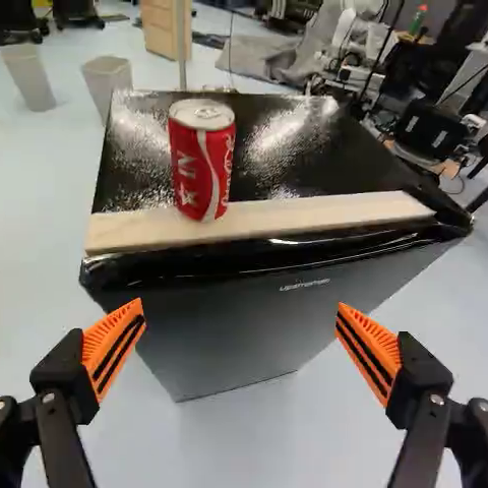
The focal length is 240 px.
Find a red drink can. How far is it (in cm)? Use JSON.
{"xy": [200, 164], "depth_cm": 21.3}
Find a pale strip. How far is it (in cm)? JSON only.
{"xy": [314, 218], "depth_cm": 29.7}
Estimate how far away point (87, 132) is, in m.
1.80
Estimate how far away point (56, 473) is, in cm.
7.6
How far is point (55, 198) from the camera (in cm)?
135.8
